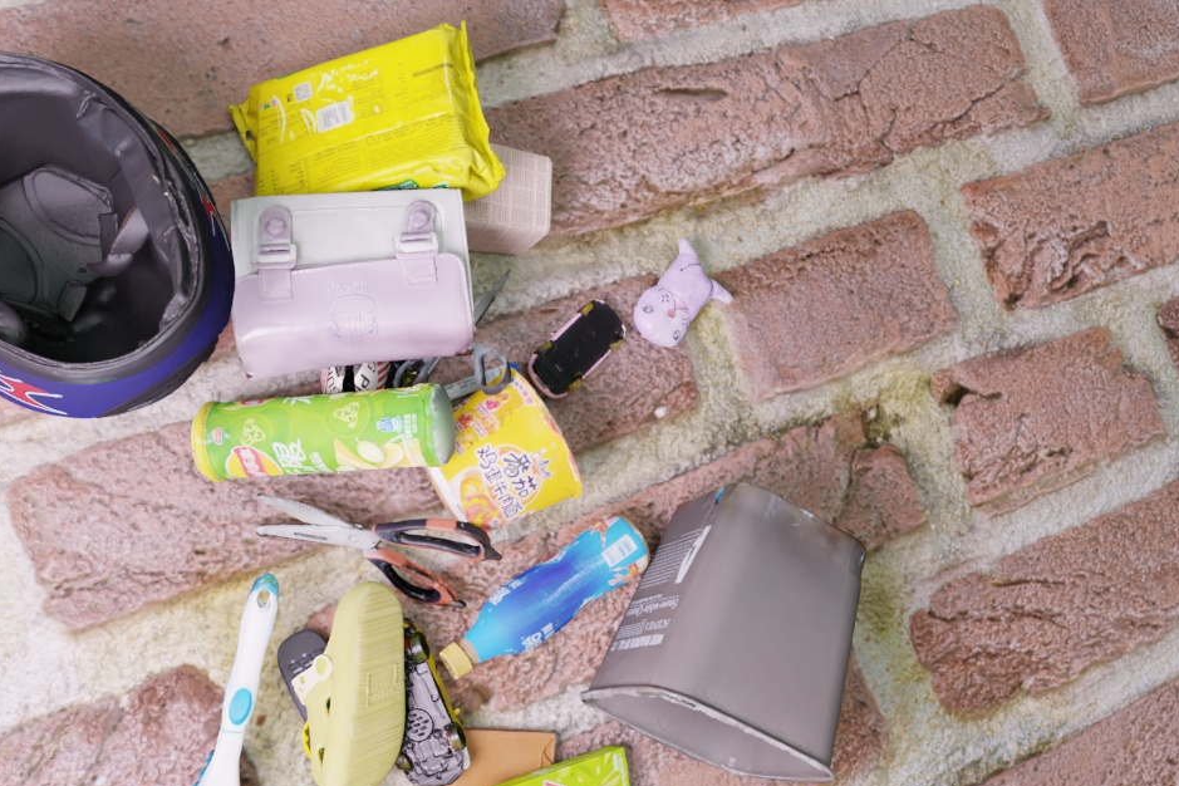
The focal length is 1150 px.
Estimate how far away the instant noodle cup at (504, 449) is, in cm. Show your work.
Opposite edges: (473, 391), (535, 513)
Real size across the view ≈ 12.4 cm
Apparent size = sqrt((535 - 473)^2 + (513 - 391)^2) = 137 px
Depth = focal length * real size / apparent size = 1150 * 12.4 / 137 = 104.1 cm
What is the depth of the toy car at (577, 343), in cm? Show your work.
Opposite edges: (535, 386), (616, 312)
Real size across the view ≈ 10.9 cm
Apparent size = sqrt((616 - 535)^2 + (386 - 312)^2) = 110 px
Depth = focal length * real size / apparent size = 1150 * 10.9 / 110 = 114.0 cm
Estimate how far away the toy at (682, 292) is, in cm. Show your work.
Opposite edges: (634, 326), (704, 270)
Real size across the view ≈ 9.1 cm
Apparent size = sqrt((704 - 634)^2 + (326 - 270)^2) = 90 px
Depth = focal length * real size / apparent size = 1150 * 9.1 / 90 = 116.3 cm
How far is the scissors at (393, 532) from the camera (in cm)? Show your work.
Opposite edges: (256, 528), (497, 559)
Real size across the view ≈ 21.7 cm
Apparent size = sqrt((497 - 256)^2 + (559 - 528)^2) = 243 px
Depth = focal length * real size / apparent size = 1150 * 21.7 / 243 = 102.7 cm
